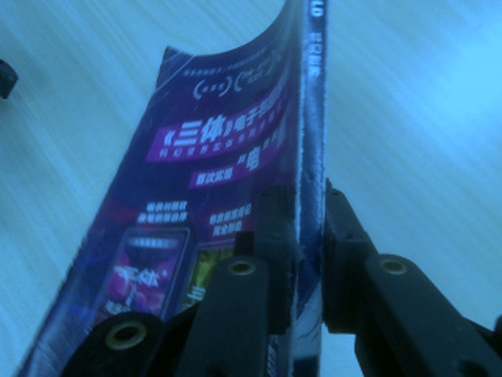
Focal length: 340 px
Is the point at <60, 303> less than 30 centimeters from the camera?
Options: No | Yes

Yes

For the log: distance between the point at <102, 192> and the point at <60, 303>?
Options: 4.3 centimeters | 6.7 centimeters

6.7 centimeters

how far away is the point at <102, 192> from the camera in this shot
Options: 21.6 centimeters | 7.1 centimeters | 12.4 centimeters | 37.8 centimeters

21.6 centimeters

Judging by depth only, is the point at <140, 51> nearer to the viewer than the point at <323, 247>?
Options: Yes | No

No

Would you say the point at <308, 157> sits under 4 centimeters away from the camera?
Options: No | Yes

No

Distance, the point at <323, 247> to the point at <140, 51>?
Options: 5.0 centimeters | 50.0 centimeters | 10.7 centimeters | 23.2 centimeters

23.2 centimeters

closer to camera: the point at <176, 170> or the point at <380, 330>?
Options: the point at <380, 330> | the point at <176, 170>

the point at <380, 330>

